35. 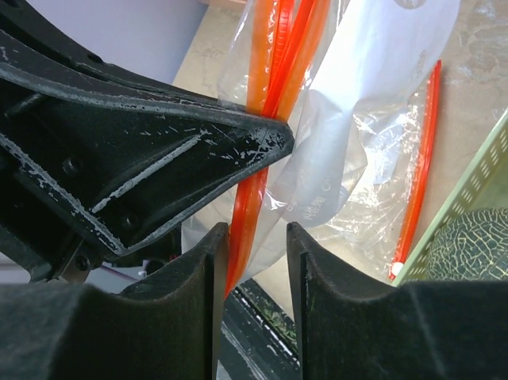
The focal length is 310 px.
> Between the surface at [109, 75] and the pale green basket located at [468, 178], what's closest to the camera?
The surface at [109, 75]
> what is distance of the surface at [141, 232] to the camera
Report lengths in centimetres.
About 12.5 centimetres
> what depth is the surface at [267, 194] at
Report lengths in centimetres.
About 13.4 centimetres
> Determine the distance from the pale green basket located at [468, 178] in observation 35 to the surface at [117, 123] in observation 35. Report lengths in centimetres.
About 29.1 centimetres
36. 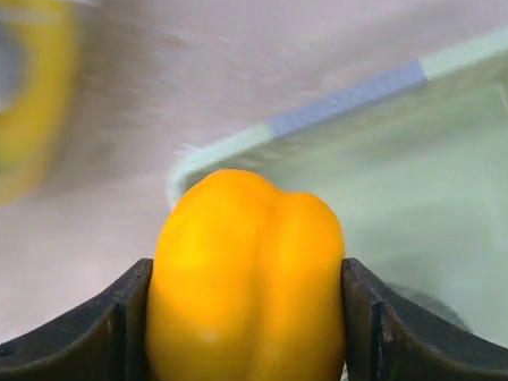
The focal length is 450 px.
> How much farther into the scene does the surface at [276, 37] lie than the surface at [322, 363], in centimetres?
About 20.0 centimetres
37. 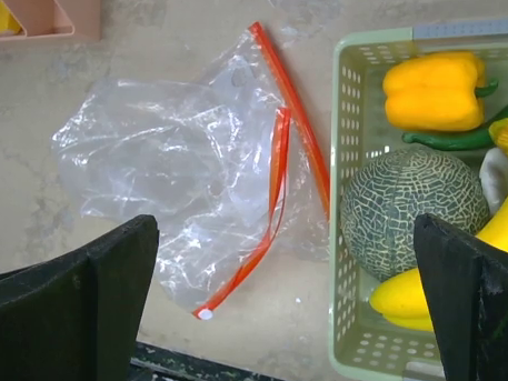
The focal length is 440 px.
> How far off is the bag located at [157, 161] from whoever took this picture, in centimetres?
About 49.5 centimetres
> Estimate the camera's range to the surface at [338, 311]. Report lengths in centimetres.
About 39.0 centimetres
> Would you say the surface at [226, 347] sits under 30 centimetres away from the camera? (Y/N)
N
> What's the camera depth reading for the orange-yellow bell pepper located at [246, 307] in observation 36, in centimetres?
About 11.6 centimetres
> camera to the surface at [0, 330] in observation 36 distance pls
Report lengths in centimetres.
About 38.9 centimetres
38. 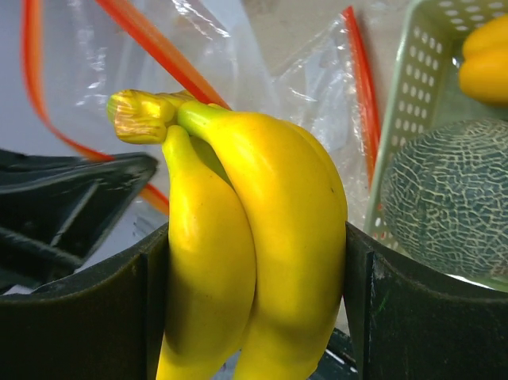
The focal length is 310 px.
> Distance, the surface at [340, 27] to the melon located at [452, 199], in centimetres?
About 28.0 centimetres
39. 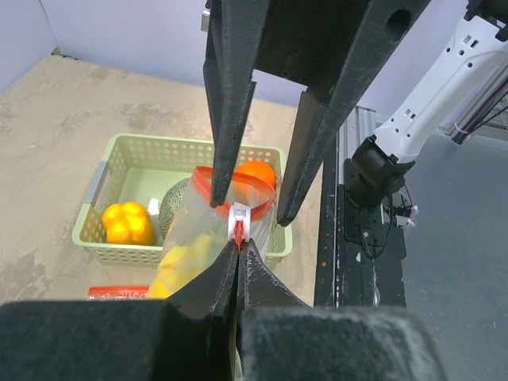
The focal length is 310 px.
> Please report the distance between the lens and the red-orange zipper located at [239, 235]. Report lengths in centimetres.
About 13.3 centimetres
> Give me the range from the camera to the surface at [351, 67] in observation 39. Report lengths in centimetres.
About 10.2 centimetres
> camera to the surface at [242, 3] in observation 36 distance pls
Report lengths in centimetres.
About 32.3 centimetres
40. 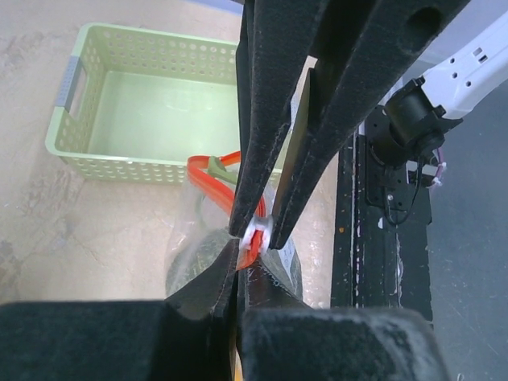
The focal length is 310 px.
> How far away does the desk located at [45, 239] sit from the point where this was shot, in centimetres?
About 38.5 centimetres
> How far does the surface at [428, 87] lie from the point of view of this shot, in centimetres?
About 38.5 centimetres
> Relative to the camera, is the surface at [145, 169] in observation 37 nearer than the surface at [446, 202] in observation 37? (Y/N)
N
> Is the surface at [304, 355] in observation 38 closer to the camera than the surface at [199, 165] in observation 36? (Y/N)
Y
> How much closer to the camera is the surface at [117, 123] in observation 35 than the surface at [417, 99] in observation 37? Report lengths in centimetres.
24.2 centimetres
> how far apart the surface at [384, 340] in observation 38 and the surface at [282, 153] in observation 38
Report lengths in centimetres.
About 6.8 centimetres
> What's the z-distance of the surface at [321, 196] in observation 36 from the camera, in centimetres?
About 31.4 centimetres
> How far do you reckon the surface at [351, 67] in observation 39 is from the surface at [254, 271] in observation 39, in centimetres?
About 7.4 centimetres
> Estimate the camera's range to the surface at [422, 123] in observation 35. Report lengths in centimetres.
About 38.0 centimetres
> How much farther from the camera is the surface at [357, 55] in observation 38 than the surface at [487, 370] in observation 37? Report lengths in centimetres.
25.5 centimetres
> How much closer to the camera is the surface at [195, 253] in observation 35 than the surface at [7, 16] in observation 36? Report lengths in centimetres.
16.5 centimetres
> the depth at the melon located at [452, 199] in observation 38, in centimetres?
About 19.2 centimetres
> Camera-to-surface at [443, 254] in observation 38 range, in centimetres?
About 20.4 centimetres
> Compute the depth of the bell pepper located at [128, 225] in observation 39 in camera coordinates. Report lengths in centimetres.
About 42.4 centimetres
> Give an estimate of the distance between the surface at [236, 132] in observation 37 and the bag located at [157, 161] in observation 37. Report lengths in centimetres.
About 9.2 centimetres
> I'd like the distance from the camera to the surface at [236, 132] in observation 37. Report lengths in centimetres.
About 50.0 centimetres
